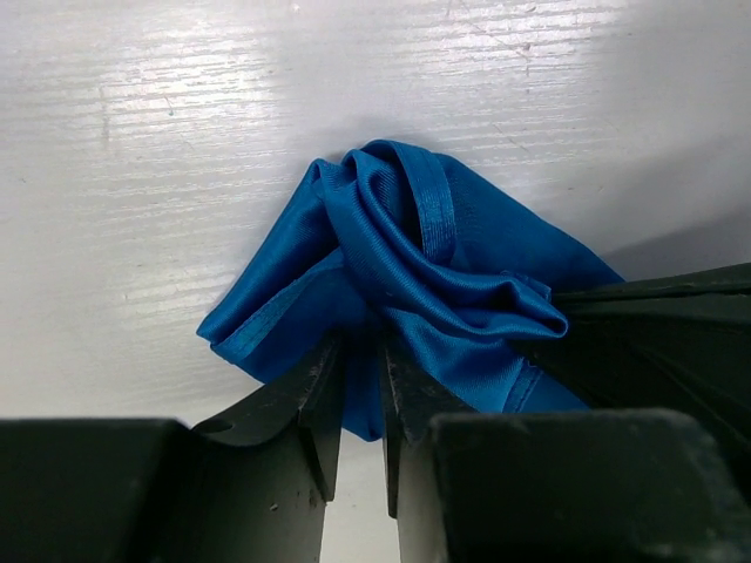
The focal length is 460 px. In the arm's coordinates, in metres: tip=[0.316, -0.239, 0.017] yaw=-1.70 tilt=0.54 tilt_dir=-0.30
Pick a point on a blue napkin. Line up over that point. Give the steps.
Blue napkin: pixel (394, 237)
Where the gripper would land: (360, 338)
Offset right in the picture ≈ 0.008 m
Offset up in the picture ≈ 0.039 m
Picture right, in the arm's axes = (cos(yaw), sin(yaw)) = (cos(-1.70), sin(-1.70)) = (-0.129, -0.992)
Picture up, in the arm's axes = (-sin(yaw), cos(yaw)) = (0.992, -0.129)
Move = offset right · picture right + offset up · picture up = 0.008 · (-0.129, -0.992) + 0.039 · (0.992, -0.129) = (0.038, -0.013) m
New position = tip + move = (0.316, -0.239) + (0.038, -0.013) = (0.354, -0.252) m
Length of the move = √(0.038² + (-0.013)²) = 0.040 m
Lined up to begin with (within 0.02 m)? 0.040 ≥ 0.02, so no
